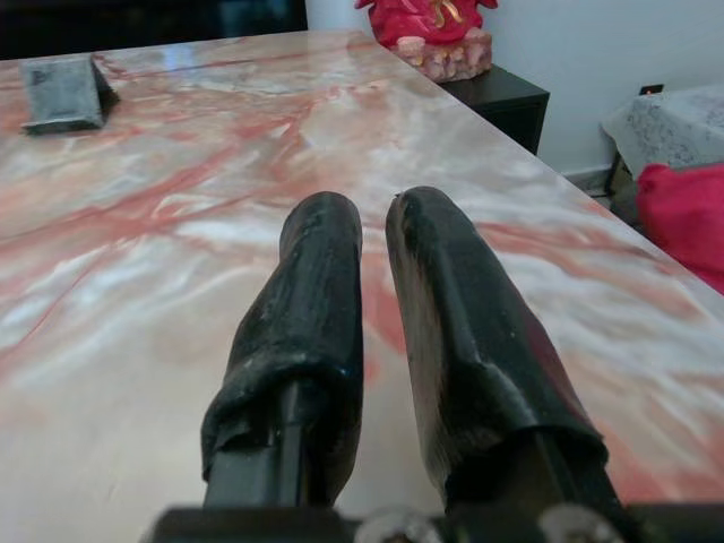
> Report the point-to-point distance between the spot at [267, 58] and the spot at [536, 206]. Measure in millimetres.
roughly 458 mm
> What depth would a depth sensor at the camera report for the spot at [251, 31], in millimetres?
roughly 989 mm
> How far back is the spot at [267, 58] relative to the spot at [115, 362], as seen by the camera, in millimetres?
roughly 403 mm
